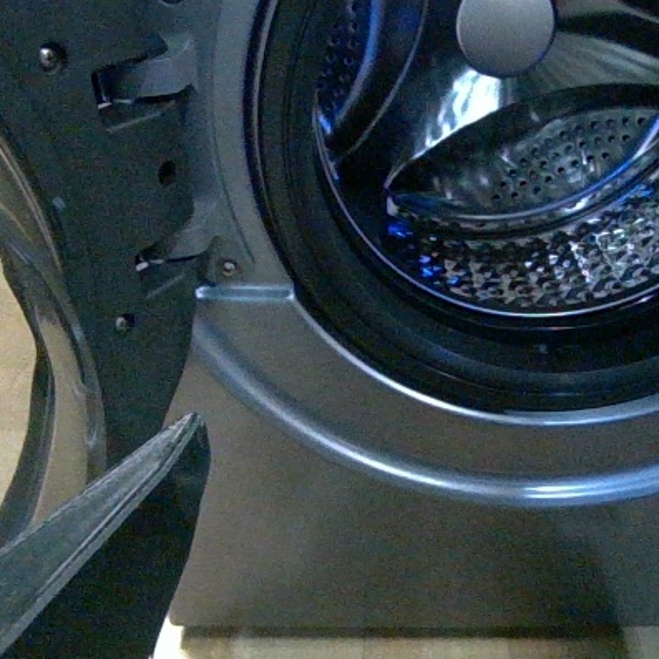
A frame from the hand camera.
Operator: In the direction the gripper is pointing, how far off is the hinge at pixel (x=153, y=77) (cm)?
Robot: 24.3 centimetres
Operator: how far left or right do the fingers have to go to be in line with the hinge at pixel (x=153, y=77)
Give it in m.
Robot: left: 0.129 metres
